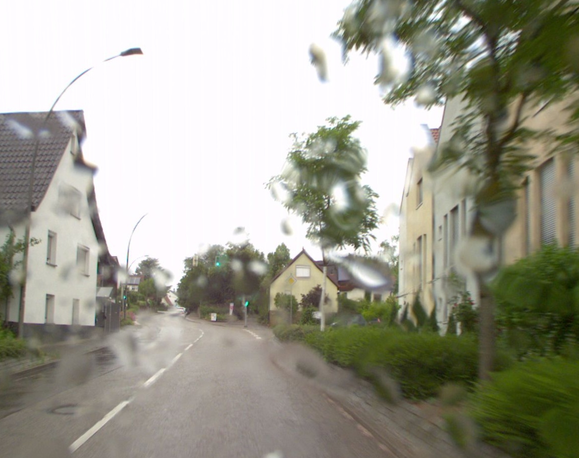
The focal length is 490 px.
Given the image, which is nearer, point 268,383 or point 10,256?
point 268,383

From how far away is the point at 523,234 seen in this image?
1452 cm

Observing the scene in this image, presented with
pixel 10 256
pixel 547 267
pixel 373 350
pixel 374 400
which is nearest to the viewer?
pixel 374 400

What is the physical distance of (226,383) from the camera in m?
9.24

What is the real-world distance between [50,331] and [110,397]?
11.1 meters

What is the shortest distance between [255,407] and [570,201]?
935 cm

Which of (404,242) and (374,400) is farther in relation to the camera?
(404,242)

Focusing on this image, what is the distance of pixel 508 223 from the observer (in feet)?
51.0

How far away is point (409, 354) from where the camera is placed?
678 centimetres

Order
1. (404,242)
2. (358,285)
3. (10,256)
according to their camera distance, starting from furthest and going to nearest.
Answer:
1. (358,285)
2. (404,242)
3. (10,256)

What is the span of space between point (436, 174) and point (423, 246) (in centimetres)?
1625

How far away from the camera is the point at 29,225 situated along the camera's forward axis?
50.5ft

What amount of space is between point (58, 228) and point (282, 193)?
903 cm

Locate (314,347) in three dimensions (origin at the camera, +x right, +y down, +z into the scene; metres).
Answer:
(0.54, 2.82, 11.65)

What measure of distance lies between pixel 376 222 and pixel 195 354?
7299 millimetres

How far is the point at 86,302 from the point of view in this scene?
20658 mm

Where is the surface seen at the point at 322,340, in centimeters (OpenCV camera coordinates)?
(68, 250, 1099)

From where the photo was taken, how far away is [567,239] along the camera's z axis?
12.4 m

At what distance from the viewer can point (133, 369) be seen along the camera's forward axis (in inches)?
448

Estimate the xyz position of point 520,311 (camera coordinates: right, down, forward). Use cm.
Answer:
(446, 168, 1024)

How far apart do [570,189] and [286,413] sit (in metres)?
9.38

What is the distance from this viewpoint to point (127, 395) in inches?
309

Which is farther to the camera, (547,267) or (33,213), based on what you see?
(33,213)
